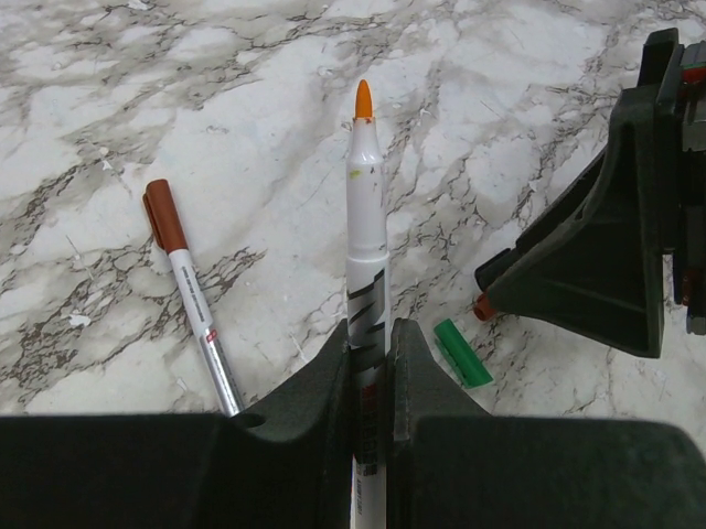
Query: Looking at this photo, what's the depth of the white-grey pen at <367, 220>, in inches? Round it.
Result: 4 inches
Query: Is it more than 2 inches from the camera to pixel <368, 160>? Reply YES or NO.
Result: YES
Query: The brown cap at <167, 218> is how far from the camera, in inches? Round it.
Result: 10 inches
Query: Give the range difference of pixel <309, 95> relative to pixel <100, 374>. In inches, please. Round it.
Result: 3 inches
Query: Is pixel <134, 35> less than 6 inches from the camera? Reply YES or NO.
Result: NO
